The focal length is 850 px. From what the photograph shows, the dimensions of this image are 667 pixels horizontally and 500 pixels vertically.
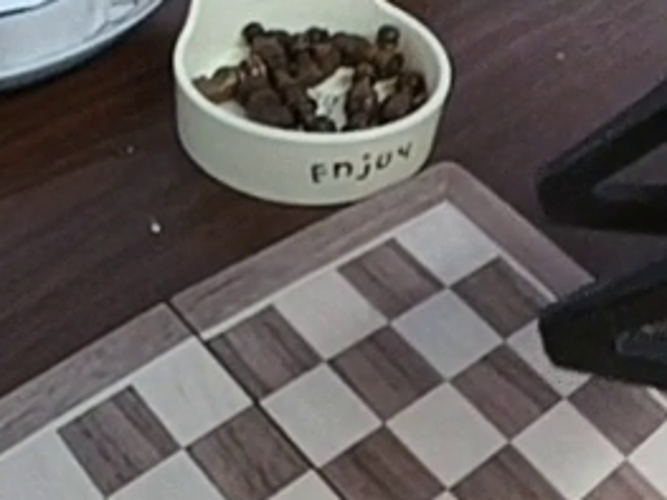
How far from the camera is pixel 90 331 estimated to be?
32.1 centimetres

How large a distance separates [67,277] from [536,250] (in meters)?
0.190

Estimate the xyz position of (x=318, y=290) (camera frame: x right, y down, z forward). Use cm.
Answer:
(-0.5, 1.5, 31.0)

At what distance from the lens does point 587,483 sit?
266mm

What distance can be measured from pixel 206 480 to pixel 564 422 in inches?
4.83

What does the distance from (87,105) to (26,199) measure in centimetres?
7.0

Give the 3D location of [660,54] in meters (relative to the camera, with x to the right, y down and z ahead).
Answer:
(0.204, -0.129, 0.510)

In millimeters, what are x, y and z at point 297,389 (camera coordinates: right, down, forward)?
(-12, 46, 280)

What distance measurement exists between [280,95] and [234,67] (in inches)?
1.66

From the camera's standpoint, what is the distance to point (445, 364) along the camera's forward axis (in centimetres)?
29.4

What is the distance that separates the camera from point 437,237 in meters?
0.337

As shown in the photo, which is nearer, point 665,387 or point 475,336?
point 665,387

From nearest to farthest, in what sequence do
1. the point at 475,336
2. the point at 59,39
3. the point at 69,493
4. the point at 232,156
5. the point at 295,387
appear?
the point at 69,493 < the point at 295,387 < the point at 475,336 < the point at 232,156 < the point at 59,39

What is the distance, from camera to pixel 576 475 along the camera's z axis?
268 mm

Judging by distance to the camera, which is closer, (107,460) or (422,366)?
(107,460)

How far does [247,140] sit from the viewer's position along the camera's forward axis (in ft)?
1.167

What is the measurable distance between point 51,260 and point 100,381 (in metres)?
0.089

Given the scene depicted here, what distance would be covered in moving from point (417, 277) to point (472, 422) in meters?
0.065

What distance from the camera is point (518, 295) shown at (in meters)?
0.320

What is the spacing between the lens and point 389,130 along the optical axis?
0.359 meters

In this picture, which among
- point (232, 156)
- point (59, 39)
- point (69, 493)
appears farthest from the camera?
point (59, 39)

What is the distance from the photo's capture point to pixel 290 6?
17.13 inches
